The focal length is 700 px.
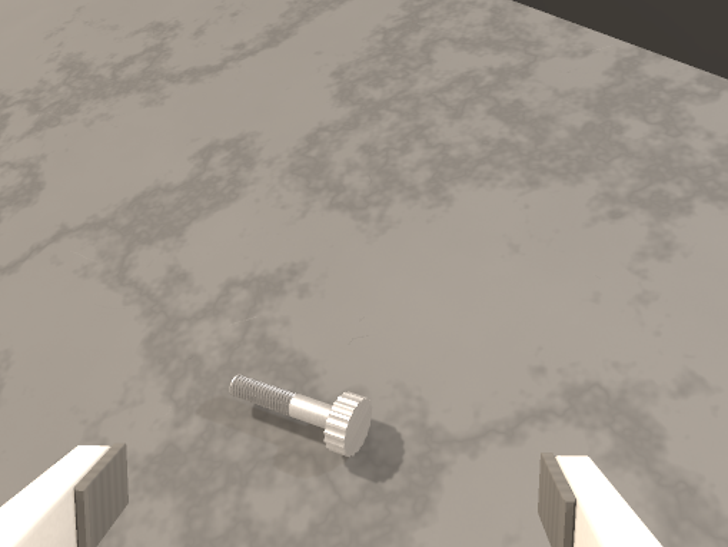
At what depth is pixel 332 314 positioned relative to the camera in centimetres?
27.0

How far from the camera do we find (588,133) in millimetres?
303

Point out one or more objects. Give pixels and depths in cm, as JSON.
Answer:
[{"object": "bolt", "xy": [336, 418], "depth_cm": 22.0}]

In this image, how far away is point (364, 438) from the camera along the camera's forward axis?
232 millimetres

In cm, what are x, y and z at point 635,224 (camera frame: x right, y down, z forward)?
(10.4, -1.9, 26.7)

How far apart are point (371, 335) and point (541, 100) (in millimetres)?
146

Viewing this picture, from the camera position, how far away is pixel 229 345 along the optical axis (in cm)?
27.0

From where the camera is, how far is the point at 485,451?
0.729 feet

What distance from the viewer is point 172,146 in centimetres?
36.0

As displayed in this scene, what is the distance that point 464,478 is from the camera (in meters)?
0.22

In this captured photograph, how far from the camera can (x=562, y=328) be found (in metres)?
0.24

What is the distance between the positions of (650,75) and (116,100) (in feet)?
0.94

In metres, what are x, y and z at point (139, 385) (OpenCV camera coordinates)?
(-0.084, 0.042, 0.267)
